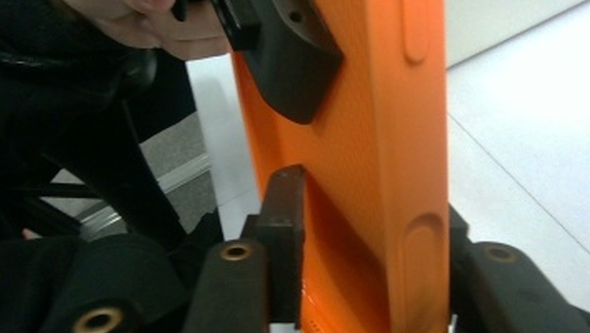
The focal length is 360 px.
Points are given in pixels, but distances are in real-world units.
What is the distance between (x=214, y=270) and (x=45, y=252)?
31.1 cm

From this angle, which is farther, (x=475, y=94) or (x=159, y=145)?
(x=159, y=145)

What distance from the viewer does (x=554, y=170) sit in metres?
0.221

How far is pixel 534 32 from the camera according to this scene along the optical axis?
29.7cm

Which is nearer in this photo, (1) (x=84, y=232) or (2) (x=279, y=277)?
(2) (x=279, y=277)

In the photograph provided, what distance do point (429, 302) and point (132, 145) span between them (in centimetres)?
45.8

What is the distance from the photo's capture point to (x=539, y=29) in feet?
0.975

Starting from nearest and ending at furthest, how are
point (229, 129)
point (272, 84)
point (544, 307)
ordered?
point (544, 307)
point (272, 84)
point (229, 129)

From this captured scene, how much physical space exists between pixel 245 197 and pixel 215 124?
11.2cm

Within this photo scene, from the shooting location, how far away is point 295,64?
0.244ft

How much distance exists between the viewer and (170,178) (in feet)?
4.648

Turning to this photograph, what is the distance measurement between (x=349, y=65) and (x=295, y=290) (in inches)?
1.78

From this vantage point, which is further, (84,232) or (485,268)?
(84,232)

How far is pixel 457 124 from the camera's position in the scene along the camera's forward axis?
0.886 ft

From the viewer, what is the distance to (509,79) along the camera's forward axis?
27.7 cm

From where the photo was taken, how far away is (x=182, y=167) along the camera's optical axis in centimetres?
143.7

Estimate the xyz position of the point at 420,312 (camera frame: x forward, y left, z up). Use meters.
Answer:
(0.064, -0.023, -0.027)

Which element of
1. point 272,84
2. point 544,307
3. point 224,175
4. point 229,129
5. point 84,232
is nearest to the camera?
point 544,307

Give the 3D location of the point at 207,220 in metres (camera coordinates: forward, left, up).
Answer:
(0.427, 0.102, -0.064)

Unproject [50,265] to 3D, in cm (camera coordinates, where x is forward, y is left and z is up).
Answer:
(29.5, 19.5, -8.0)

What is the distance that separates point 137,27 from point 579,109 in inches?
11.04

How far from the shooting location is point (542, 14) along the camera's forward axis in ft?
0.952
